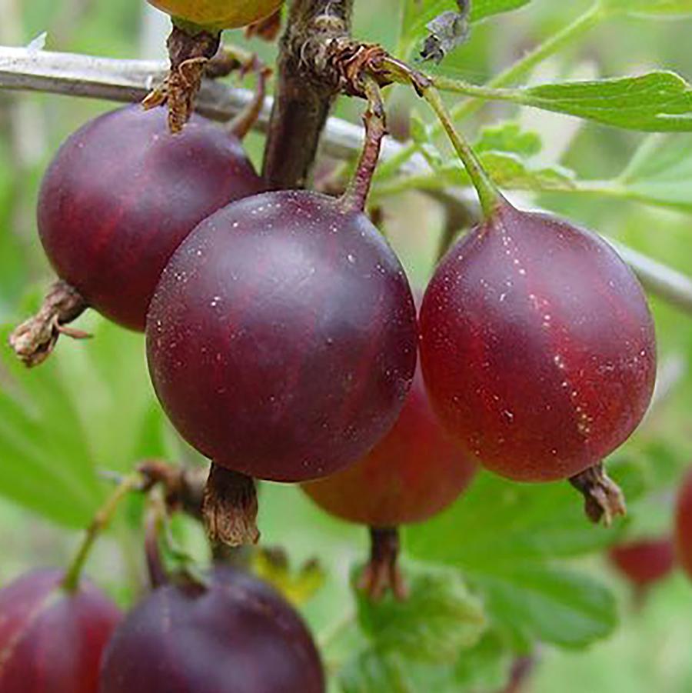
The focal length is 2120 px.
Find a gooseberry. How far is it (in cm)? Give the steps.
Pixel: (536, 346)
Endpoints: (506, 201), (563, 478)
Size in the image = √((563 − 506)² + (478 − 201)²) = 283 px
True size ≈ 1.8 cm
Distance from the camera = focal length × true size / size in the image = 2120 × 1.8 / 283 = 13.5 cm
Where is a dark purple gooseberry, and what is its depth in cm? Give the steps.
Pixel: (283, 336)
Endpoints: (271, 477), (294, 191)
Size in the image = √((294 − 271)² + (477 − 191)²) = 287 px
True size ≈ 1.8 cm
Distance from the camera = focal length × true size / size in the image = 2120 × 1.8 / 287 = 13.3 cm
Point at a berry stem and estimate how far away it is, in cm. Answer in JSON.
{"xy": [369, 148], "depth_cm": 13.4}
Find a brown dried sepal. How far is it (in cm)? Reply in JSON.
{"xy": [184, 74], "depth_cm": 13.5}
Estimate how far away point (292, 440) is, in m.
0.13
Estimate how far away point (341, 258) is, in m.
0.13
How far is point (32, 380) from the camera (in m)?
0.20
